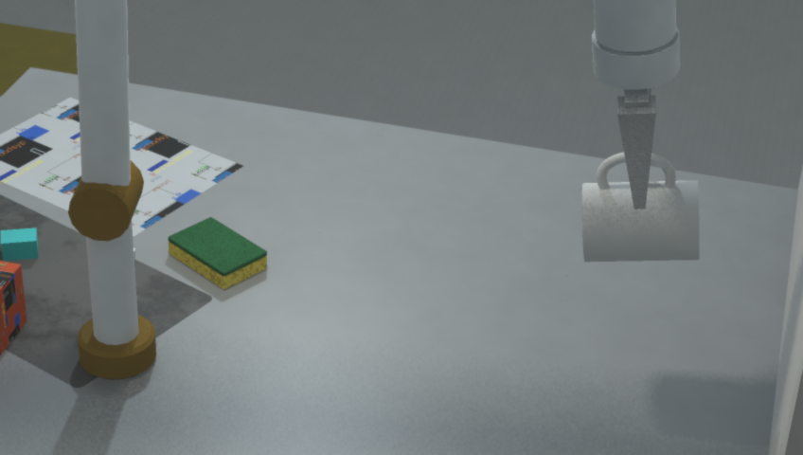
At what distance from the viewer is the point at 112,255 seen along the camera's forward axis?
1623 mm

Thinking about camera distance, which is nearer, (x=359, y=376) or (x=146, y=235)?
(x=359, y=376)

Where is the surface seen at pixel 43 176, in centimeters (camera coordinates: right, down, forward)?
(-44.2, -6.2, 202.3)

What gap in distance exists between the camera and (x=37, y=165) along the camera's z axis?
2.045 meters

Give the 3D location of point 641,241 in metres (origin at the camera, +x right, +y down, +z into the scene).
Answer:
(0.227, 0.013, 1.554)

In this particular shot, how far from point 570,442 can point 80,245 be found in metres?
0.632

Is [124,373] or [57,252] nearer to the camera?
[124,373]

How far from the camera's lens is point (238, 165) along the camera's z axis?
206.3 cm

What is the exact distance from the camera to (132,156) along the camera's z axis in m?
2.071

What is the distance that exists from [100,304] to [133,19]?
9.858ft

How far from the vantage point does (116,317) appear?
166.4 centimetres

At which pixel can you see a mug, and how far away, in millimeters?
[640, 227], 1550 millimeters

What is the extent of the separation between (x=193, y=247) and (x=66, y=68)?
1.942m

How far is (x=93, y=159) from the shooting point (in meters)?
1.565

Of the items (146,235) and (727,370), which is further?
(146,235)

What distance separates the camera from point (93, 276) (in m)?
1.643

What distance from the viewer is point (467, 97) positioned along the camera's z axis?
4.240 meters

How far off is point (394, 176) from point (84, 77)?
60.8 centimetres
